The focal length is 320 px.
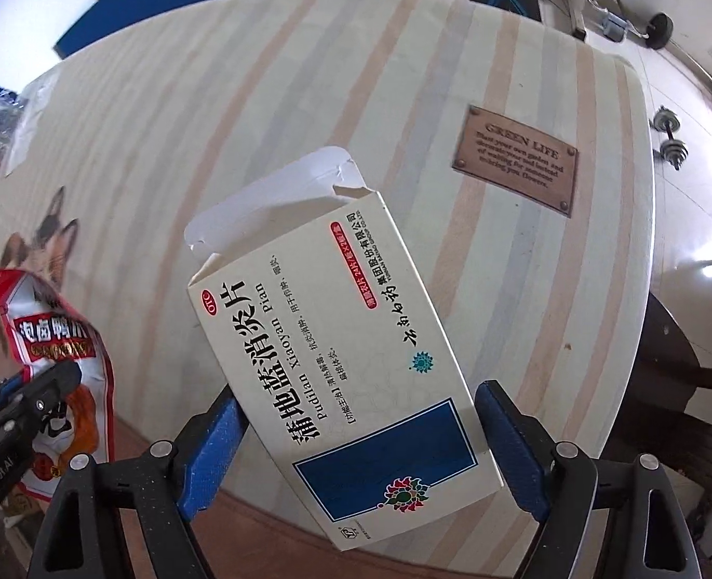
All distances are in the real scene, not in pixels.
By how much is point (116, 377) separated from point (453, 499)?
0.915 ft

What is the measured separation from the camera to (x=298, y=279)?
9.8cm

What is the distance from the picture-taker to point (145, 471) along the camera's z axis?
6.3cm

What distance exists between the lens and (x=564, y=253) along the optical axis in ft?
0.59

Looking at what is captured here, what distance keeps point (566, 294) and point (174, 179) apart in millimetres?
310

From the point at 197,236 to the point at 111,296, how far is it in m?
0.18

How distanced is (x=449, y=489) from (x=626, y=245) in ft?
0.68

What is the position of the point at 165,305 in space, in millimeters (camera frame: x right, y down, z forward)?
(-147, 12, 218)

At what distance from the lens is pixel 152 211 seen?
230mm

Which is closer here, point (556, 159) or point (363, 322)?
point (363, 322)

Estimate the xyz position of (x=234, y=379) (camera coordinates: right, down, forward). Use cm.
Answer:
(-4.0, 2.9, 9.9)

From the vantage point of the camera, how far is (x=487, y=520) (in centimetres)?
17.0

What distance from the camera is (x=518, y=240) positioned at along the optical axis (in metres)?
0.18

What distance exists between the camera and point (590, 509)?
1.76 inches

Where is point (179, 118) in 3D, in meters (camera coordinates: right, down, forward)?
(-0.166, -0.161, 0.238)

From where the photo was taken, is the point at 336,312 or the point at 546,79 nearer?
the point at 336,312

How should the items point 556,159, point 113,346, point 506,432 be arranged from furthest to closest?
1. point 113,346
2. point 556,159
3. point 506,432

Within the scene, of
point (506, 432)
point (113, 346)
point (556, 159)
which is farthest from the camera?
point (113, 346)

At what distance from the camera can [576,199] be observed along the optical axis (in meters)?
0.18

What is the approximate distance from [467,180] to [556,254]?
77 mm

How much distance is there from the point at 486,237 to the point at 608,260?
0.10 metres

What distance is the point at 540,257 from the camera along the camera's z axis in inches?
7.18
